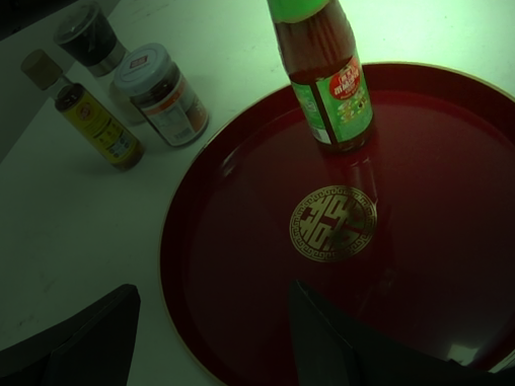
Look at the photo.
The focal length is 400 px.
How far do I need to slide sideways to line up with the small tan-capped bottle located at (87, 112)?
5.4 inches to the left
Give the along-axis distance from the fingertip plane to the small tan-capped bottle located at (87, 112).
Approx. 11.2 inches
